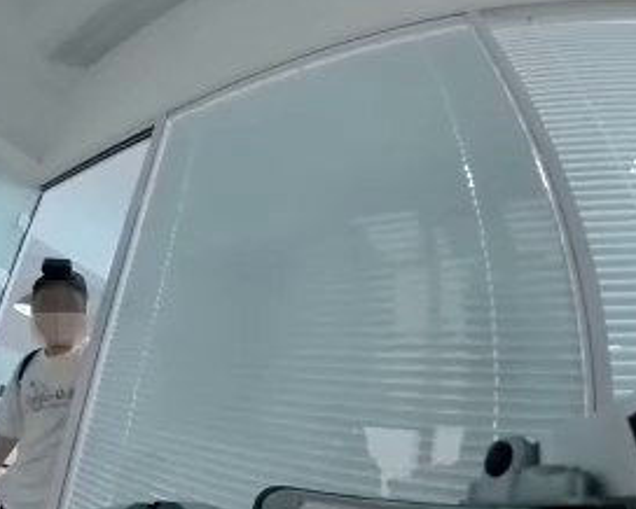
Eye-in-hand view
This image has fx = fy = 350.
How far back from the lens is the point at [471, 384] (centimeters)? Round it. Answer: 63
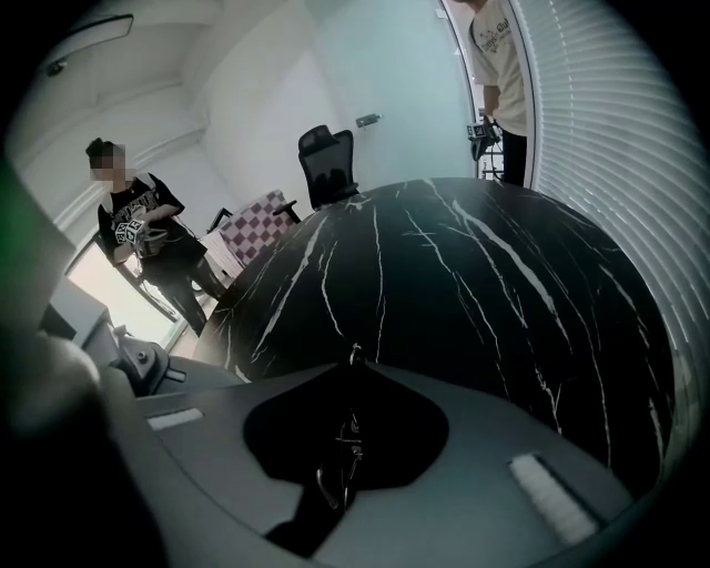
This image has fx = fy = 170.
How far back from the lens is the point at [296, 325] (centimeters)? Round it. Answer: 21
